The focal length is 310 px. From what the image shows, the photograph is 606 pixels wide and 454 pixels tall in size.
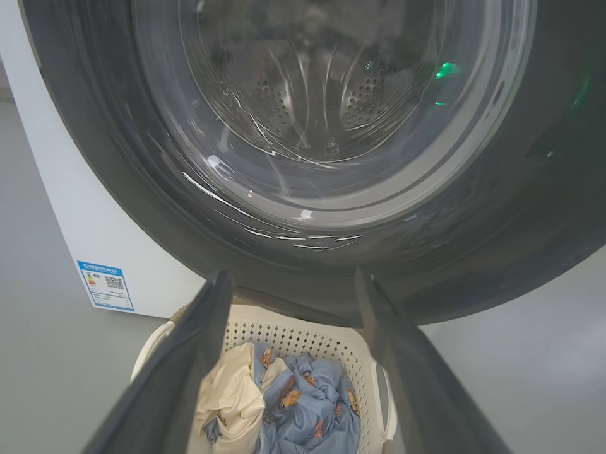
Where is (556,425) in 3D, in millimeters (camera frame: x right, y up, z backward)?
(432, -339, -510)

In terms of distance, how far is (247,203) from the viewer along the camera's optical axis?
1.151ft

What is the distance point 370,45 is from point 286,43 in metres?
0.083

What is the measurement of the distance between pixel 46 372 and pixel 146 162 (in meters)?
0.365

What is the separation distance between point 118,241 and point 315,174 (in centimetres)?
27.5

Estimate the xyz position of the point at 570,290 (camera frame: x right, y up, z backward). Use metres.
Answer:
(0.713, -0.170, -0.806)

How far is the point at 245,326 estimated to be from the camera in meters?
0.466

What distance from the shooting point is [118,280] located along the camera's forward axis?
0.456m

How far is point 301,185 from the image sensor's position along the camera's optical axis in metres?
0.365

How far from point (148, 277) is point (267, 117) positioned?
0.945 feet

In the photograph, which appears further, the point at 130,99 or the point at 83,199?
the point at 83,199

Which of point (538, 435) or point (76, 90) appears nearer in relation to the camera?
point (76, 90)

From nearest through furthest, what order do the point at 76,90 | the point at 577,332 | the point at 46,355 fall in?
the point at 76,90 < the point at 46,355 < the point at 577,332

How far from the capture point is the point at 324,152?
360mm

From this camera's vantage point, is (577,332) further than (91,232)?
Yes

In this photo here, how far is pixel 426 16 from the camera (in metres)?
0.267

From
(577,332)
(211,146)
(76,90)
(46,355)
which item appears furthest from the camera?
(577,332)

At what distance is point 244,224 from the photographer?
350 mm

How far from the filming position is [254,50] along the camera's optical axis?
0.304 m

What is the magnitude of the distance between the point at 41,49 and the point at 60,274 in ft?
1.509

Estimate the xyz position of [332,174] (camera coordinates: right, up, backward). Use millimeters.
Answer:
(36, 61, -362)

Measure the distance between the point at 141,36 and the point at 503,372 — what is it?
2.467 feet

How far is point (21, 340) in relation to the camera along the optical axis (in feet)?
1.506
